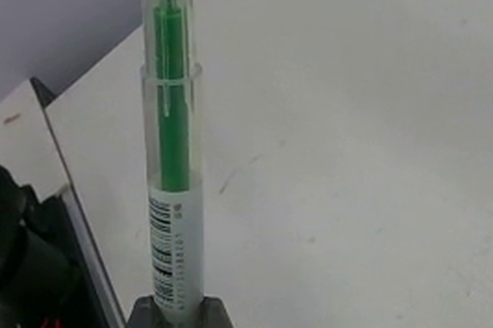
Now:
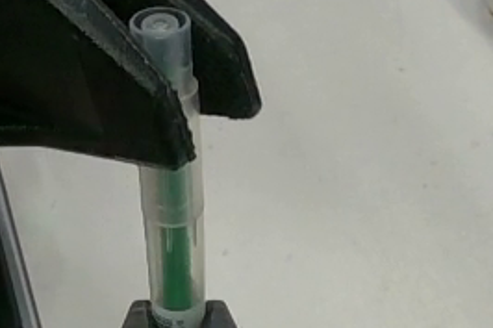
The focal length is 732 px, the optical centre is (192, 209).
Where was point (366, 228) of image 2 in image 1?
[456, 182]
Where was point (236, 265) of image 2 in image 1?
[325, 251]
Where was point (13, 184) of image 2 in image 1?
[98, 224]
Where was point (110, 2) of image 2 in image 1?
moved
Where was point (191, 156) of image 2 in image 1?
moved
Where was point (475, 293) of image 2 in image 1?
out of view
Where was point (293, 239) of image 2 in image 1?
[380, 211]
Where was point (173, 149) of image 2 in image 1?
moved
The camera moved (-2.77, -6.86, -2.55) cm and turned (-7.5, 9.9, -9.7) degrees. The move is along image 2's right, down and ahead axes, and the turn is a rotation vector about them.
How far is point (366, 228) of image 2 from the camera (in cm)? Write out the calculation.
In image 1: (456, 182)
Lens distortion: small
With the camera's turn undone = (456, 182) rotated by (7.5, -9.9, 9.7) degrees = (331, 122)
Shift in y = 122 - 228 = -106 px
Pixels from centre = 122 - 209 = -87 px
Depth = (focal length × move down - pixels from centre × move ahead) / shift = (732 × (-6.86) - (-87) × (-2.55)) / (-106) = (-5021.52 - 221.85) / (-106) = -5243.37 / (-106) = 49.5 cm
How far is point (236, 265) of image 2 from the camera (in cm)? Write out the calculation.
In image 1: (325, 251)
Lens distortion: small
With the camera's turn undone = (325, 251) rotated by (7.5, -9.9, 9.7) degrees = (197, 166)
Shift in y = 166 - 265 = -99 px
Pixels from centre = 166 - 209 = -43 px
Depth = (focal length × move down - pixels from centre × move ahead) / shift = (732 × (-6.86) - (-43) × (-2.55)) / (-99) = (-5021.52 - 109.65) / (-99) = -5131.17 / (-99) = 51.8 cm
